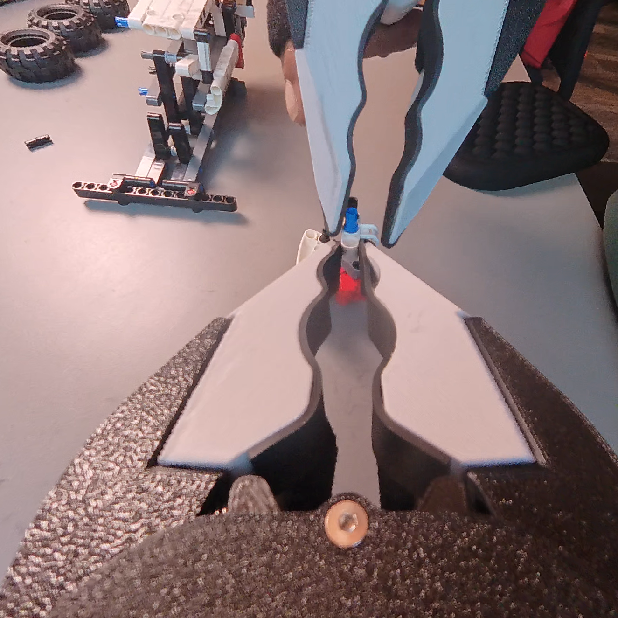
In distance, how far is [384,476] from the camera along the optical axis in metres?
0.172

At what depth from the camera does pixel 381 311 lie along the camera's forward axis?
0.328 ft

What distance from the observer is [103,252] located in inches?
9.65

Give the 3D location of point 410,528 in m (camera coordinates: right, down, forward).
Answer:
(0.014, 0.030, 0.052)

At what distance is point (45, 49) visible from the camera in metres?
0.331

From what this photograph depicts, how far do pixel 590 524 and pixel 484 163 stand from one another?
279 mm

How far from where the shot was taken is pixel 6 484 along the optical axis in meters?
0.177

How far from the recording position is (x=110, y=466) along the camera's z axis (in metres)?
0.070

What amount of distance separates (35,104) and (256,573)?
0.402 m

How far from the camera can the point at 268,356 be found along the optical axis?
8.8 cm

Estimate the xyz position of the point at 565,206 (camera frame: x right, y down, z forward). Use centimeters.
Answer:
(20.8, -8.3, 27.2)

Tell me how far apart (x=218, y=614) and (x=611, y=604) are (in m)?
0.046

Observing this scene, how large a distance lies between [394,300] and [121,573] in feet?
0.251

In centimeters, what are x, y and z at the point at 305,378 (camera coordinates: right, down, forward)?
(0.0, 1.4, 8.1)

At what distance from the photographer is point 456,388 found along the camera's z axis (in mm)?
75

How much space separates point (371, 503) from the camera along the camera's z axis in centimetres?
16.7
